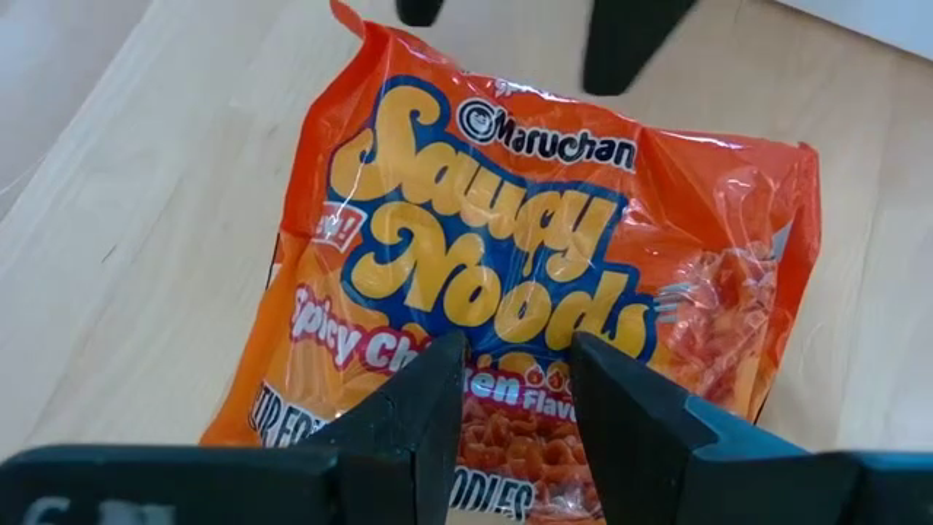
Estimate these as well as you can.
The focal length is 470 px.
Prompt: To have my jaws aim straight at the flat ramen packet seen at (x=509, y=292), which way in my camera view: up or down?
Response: Up.

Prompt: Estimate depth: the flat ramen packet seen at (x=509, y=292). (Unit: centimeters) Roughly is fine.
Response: 10 centimeters.

